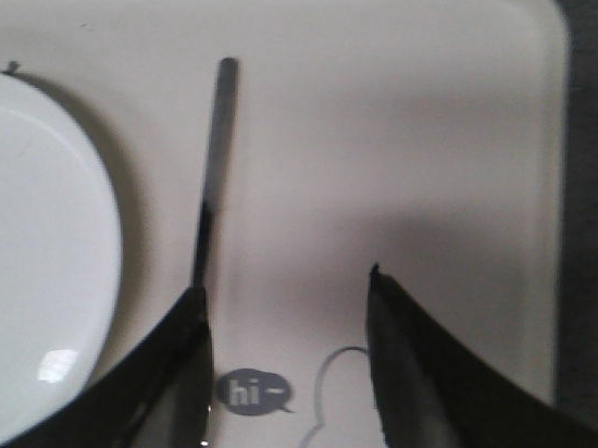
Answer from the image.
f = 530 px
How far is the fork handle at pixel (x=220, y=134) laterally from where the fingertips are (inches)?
1.2 inches to the left.
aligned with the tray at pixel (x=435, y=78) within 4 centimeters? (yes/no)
No.
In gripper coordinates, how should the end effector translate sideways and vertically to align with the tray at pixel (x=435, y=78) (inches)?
2.5 inches to the right / 1.1 inches up.
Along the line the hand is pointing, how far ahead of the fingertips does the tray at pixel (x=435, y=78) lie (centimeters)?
Approx. 13.6 centimeters.
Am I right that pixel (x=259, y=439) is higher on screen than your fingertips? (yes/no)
No.
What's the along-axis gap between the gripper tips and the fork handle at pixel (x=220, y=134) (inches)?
Approx. 5.3 inches.
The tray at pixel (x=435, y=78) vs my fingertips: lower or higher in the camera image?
Higher.
